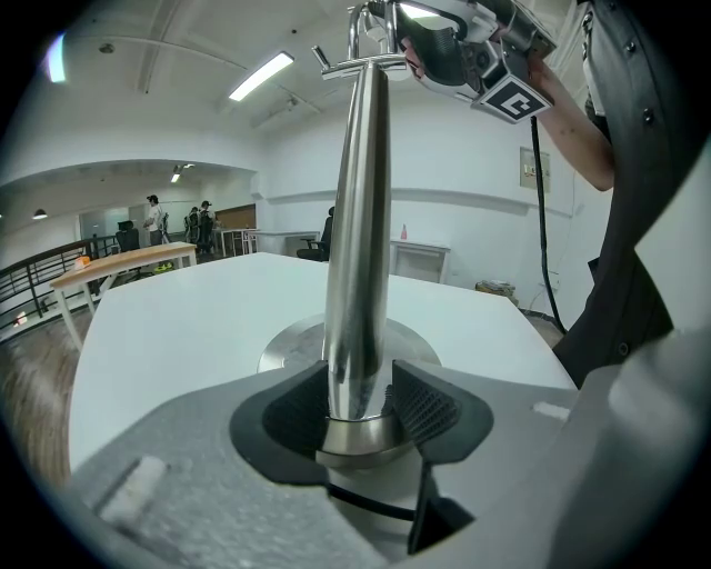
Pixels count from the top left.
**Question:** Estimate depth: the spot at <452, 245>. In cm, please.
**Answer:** The camera is 212.2 cm from the spot at <452, 245>.

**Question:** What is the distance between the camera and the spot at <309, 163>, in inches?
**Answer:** The depth is 104.0 in.

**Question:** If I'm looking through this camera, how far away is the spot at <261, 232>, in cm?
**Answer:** It's about 246.9 cm away.

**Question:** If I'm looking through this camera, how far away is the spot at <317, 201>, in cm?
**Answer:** It's 289.5 cm away.

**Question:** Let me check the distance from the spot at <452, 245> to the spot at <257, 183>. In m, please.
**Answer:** I get 4.113 m.

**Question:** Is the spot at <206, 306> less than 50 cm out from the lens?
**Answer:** Yes.

